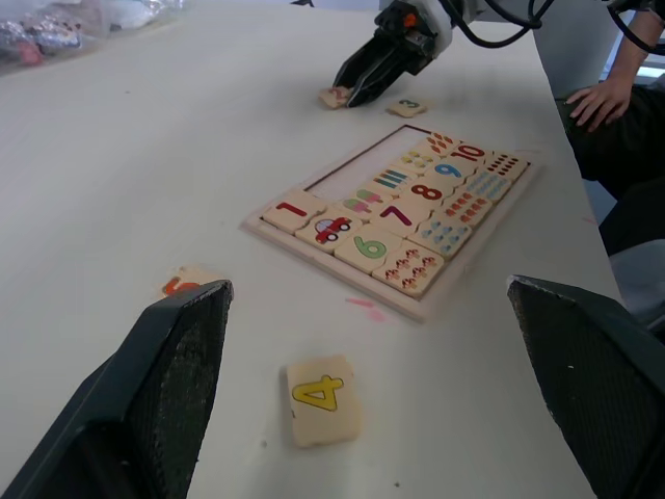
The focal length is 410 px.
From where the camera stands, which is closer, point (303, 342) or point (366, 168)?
point (303, 342)

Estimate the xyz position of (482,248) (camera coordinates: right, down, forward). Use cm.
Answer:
(9.1, 0.3, 25.1)

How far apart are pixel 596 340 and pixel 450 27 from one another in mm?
402

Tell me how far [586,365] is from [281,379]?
130 mm

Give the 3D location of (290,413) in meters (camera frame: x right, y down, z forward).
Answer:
(-0.018, 0.068, 0.165)

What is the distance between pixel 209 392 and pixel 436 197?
0.236 metres

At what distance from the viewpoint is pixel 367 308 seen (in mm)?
211

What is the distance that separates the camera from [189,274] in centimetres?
22.3

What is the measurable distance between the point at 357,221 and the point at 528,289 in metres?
0.175

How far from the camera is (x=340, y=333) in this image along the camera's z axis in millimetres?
198

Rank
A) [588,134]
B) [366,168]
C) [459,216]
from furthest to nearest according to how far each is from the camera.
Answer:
[588,134], [366,168], [459,216]

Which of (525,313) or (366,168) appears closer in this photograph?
(525,313)

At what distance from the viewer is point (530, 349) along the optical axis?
0.096 metres

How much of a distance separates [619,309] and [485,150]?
29.9cm

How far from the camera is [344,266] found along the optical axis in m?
0.234

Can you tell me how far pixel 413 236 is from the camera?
255 mm

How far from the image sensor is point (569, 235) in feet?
0.866

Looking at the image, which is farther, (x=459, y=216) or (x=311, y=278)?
(x=459, y=216)

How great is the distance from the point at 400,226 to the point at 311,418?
14.0 centimetres

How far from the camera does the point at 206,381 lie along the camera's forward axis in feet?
0.275

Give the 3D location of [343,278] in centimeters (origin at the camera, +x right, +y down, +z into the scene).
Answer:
(0.5, 1.9, 22.7)

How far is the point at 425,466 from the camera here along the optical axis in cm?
15.0

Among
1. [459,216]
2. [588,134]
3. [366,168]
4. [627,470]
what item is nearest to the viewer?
[627,470]
